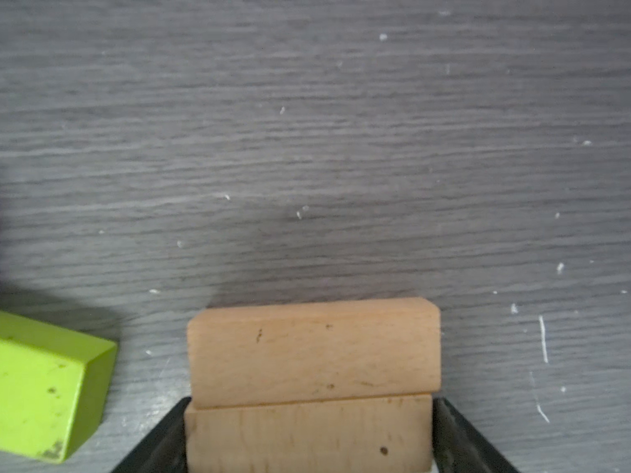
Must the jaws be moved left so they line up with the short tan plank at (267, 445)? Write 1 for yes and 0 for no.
1

